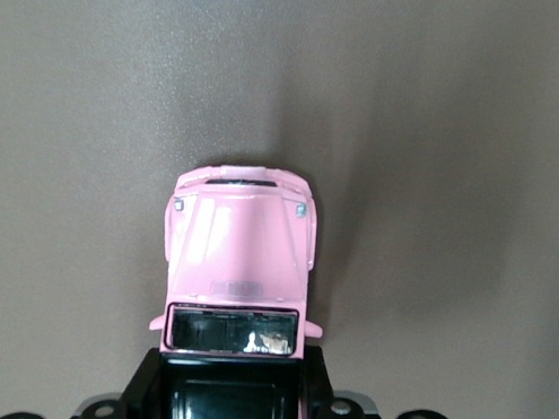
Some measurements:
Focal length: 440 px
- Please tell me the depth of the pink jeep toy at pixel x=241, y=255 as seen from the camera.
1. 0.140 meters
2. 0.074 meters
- 1.
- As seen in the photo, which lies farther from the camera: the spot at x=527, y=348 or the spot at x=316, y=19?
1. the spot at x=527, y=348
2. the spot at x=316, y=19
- 1.
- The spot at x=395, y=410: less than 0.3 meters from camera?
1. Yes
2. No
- 1.
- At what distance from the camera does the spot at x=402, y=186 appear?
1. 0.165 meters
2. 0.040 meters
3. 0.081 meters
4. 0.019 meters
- 1.
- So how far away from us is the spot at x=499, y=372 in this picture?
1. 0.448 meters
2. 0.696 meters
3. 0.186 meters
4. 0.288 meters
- 3.
